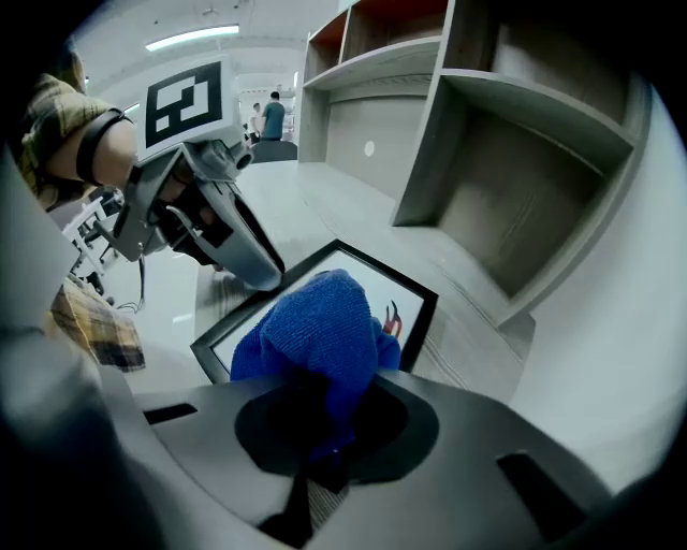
**Question:** What is the distance between the camera and pixel (455, 160)? In millimeters, please. Tell me briefly.
**Answer:** 244 mm or so.

**Question:** Estimate how far from the lens the cloth at (317, 328) is. In millimeters, please. Tell me briefly.
**Answer:** Somewhere near 76 mm.

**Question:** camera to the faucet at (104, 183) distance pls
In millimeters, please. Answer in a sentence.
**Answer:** I can't spot any faucet.

